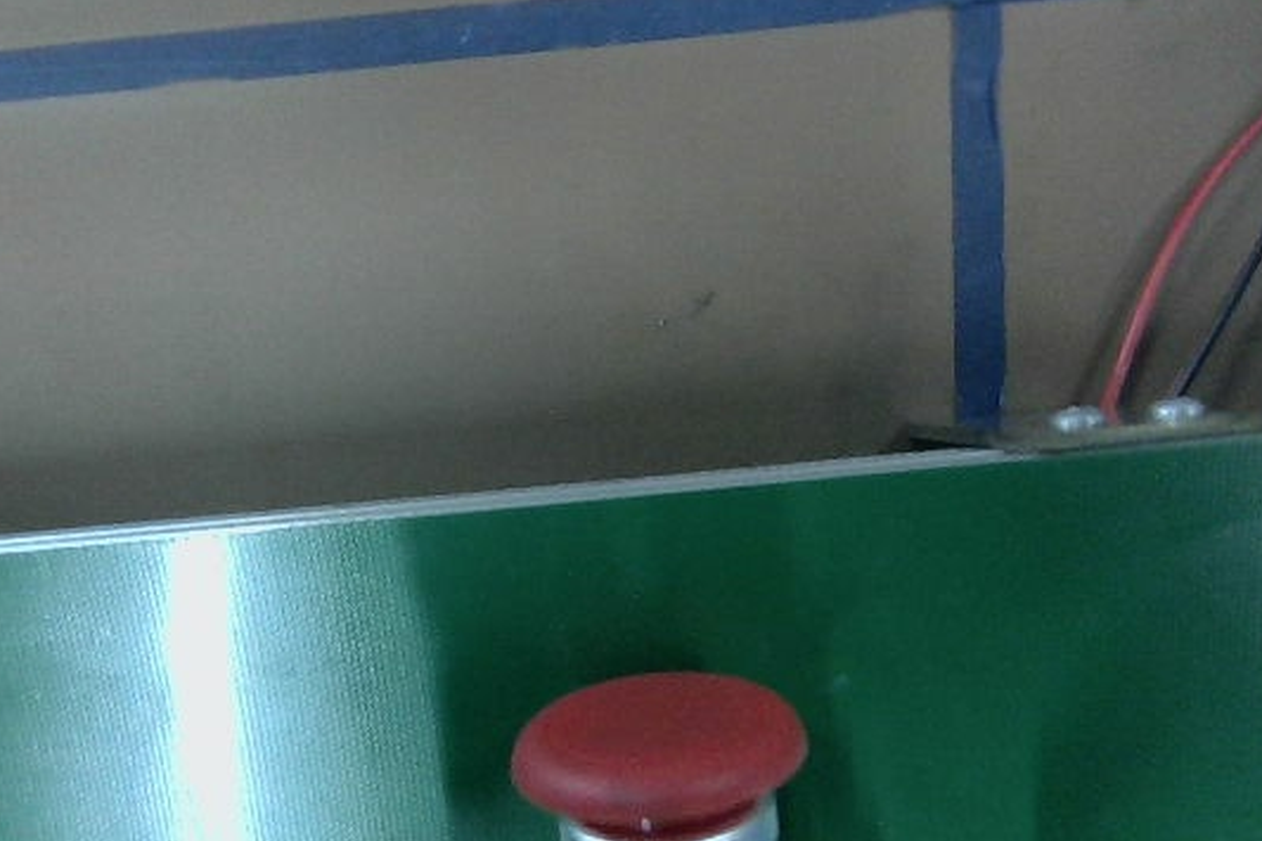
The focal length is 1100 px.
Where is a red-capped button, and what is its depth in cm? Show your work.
Location: (666, 756)
Edge pixels: (514, 758), (803, 758)
Size in the image = 803 − 514 = 289 px
Real size ≈ 4.0 cm
Distance = focal length × real size ÷ size in the image = 1100 × 4.0 ÷ 289 = 15.2 cm
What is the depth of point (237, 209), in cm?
23.0
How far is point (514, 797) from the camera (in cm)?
17.2
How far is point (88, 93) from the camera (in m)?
0.229
